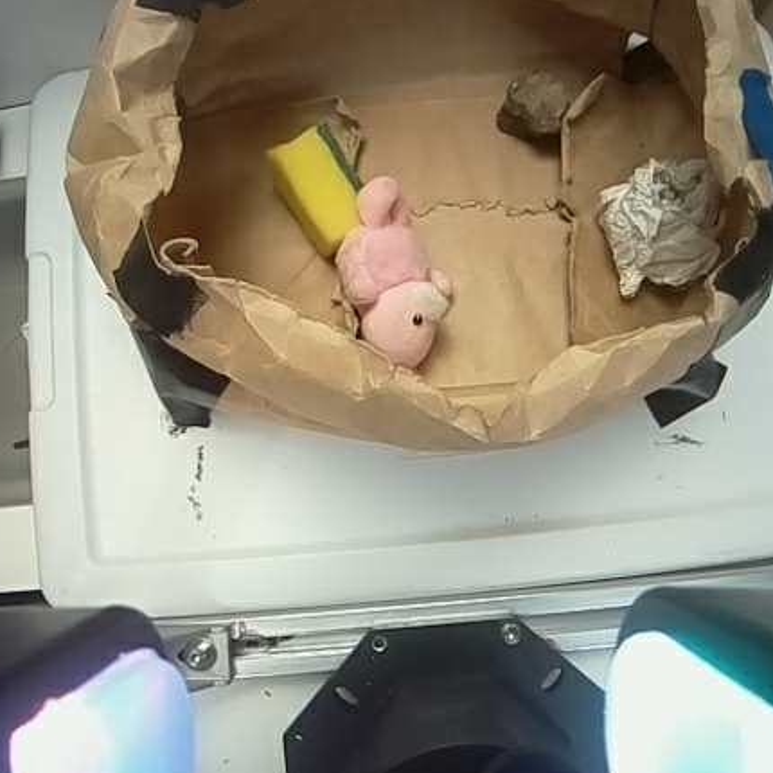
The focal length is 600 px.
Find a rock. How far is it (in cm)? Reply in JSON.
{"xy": [536, 103], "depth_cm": 27.3}
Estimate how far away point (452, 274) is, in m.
0.29
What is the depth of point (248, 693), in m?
0.28
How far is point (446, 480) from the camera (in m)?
0.28
